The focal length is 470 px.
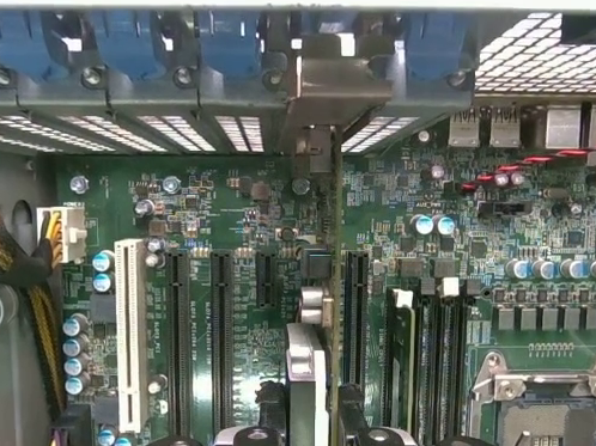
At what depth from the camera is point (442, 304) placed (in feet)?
0.714

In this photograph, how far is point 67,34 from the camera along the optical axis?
0.099 meters

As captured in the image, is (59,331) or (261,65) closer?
(261,65)

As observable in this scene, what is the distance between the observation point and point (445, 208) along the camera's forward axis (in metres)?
0.220

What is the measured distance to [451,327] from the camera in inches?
8.69

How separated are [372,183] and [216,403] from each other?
4.96 inches

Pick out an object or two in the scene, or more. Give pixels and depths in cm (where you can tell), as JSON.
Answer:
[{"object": "white connector", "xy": [129, 334], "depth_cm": 20.4}, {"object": "green motherboard", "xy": [259, 225], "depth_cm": 21.6}, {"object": "silver processor socket", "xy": [552, 410], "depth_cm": 22.4}, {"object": "gpu", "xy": [305, 382]}]

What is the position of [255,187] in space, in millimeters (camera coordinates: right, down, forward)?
(-19, -16, 215)

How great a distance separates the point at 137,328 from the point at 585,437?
22.0cm

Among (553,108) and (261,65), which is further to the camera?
(553,108)

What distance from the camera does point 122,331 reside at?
20.2 cm

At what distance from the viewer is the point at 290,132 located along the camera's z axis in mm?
147

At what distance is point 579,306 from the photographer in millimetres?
224

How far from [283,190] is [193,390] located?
0.102 metres

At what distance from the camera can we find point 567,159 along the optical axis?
8.18 inches

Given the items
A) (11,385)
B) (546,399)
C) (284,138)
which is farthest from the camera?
(546,399)

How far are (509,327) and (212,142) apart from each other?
158 mm

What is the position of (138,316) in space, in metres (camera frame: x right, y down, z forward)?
(-0.071, 0.041, 0.205)
